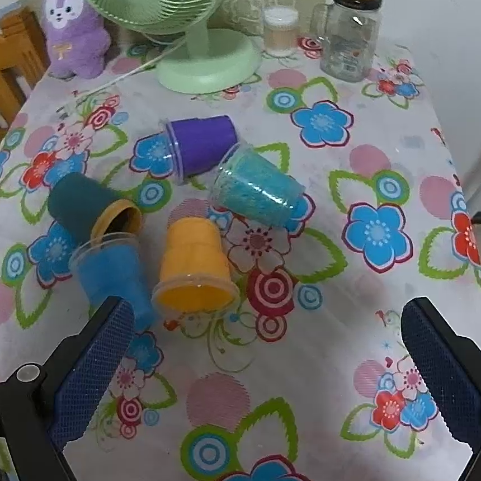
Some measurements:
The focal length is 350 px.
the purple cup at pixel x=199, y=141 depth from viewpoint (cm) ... 36.6
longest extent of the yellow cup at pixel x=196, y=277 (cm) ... 8.9
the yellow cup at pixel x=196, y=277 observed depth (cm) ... 26.2
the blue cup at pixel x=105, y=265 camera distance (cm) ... 27.7
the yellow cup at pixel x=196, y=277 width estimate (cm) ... 6.1
